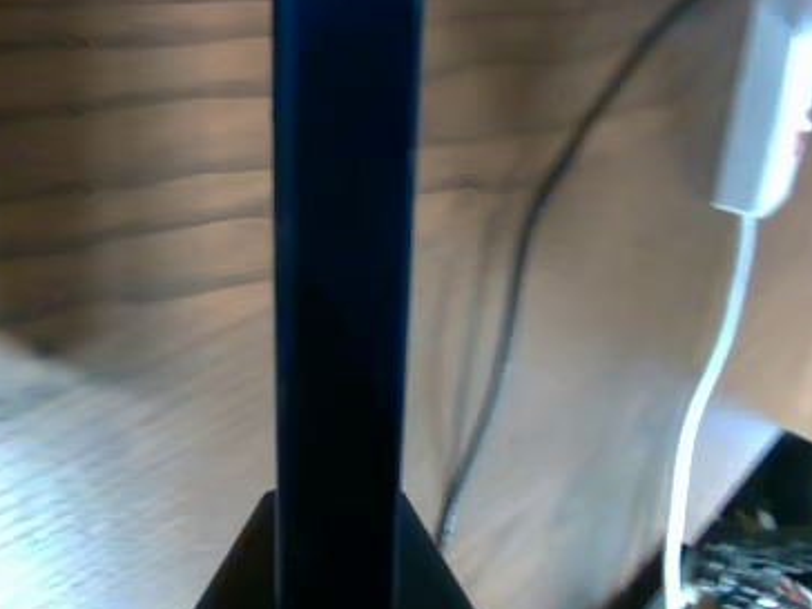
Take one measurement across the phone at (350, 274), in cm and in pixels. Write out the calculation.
Physical size: about 1.0 cm
Edge pixels: (275, 274), (409, 274)
Size in pixels = 409 - 275 = 134 px
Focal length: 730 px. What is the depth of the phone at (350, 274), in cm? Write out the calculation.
Distance = focal length * physical size / size in pixels = 730 * 1.0 / 134 = 5.4 cm
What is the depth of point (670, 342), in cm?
44.7
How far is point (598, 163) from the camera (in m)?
0.307
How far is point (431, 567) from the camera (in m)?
0.071
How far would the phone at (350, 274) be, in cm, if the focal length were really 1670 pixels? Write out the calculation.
Distance = focal length * physical size / size in pixels = 1670 * 1.0 / 134 = 12.5 cm
